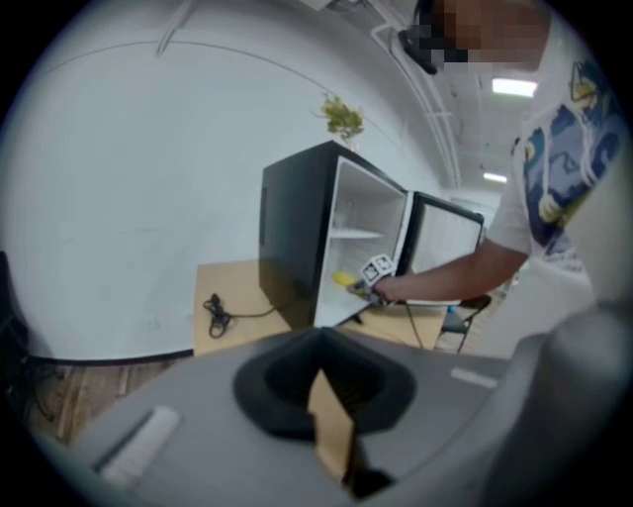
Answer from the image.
### Is the distance from the camera to the spot at pixel (262,270) smaller than the distance from the camera to the spot at pixel (260,181)?
Yes.

### What's the distance to the spot at pixel (268,295) from the camera position? Give it in inches. Number only.
20.6

### How much distance separates the camera from the spot at pixel (198,220)? Give it in inches. Number only.
26.6

### How far from the camera would you say the spot at pixel (261,309) is? Give it in inches. Number only.
19.4

